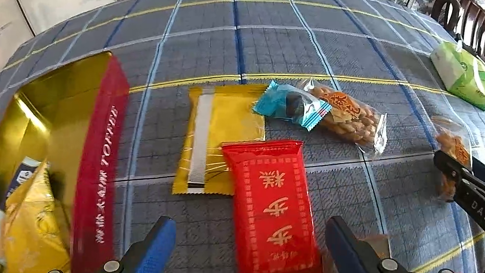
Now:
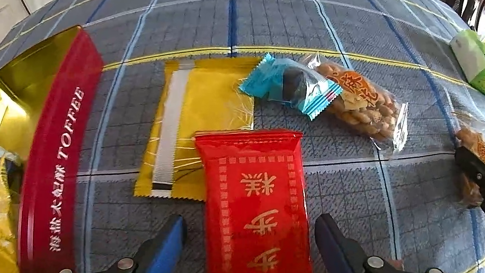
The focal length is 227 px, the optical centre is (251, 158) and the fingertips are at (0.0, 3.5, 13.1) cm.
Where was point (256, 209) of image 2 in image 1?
[271, 197]
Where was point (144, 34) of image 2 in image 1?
[163, 62]
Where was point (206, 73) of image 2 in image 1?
[225, 97]
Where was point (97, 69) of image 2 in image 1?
[125, 91]
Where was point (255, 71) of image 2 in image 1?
[264, 95]
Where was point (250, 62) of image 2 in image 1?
[259, 88]
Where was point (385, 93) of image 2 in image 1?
[366, 107]
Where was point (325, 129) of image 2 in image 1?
[320, 138]
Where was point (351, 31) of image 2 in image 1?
[339, 56]
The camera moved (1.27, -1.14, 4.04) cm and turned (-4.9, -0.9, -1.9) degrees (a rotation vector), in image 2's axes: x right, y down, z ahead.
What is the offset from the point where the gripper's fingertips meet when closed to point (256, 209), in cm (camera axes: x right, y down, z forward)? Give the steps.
Same point in image 1: (271, 197)
Lens distortion: small
With the camera's turn undone = (271, 197) rotated by (4.9, 0.9, 1.9) degrees = (273, 178)
Parallax in y = 178 - 209 = -31 px
Pixels from centre = 178 - 158 = 20 px
Depth = (focal length * move down - pixels from centre * move ahead) / parallax = (227 * (-1.14) - 20 * 4.04) / (-31) = (-258.78 - 80.8) / (-31) = -339.58 / (-31) = 11.0 cm
Right of the camera = (x - centre x) * depth / focal length = (256 - 251) * 11.0 / 227 = 0.2 cm
Down from the camera = (y - centre y) * depth / focal length = (209 - 158) * 11.0 / 227 = 2.5 cm
From the fingertips = (right, down, depth) - fingertips = (0.2, 2.5, 11.0) - (0.0, 3.5, 13.1) = (0.2, -1.0, -2.1) cm
Between the fingers? maybe
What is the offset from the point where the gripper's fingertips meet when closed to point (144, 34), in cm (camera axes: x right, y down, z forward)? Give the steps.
Same point in image 1: (163, 62)
Lens distortion: too large to triangulate
Depth: about 18.7 cm
Right of the camera: about -10.9 cm
Down from the camera: about -12.5 cm
From the fingertips = (right, down, depth) - fingertips = (-10.9, -12.5, 18.7) - (0.0, 3.5, 13.1) = (-10.9, -16.0, 5.6) cm
Between the fingers? no
